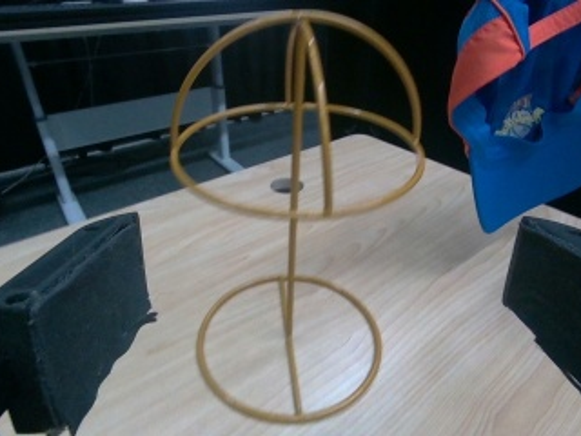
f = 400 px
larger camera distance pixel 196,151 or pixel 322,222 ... Pixel 196,151
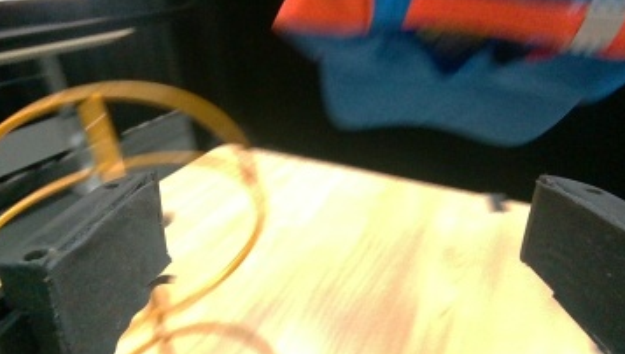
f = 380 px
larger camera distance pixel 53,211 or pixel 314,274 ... Pixel 53,211
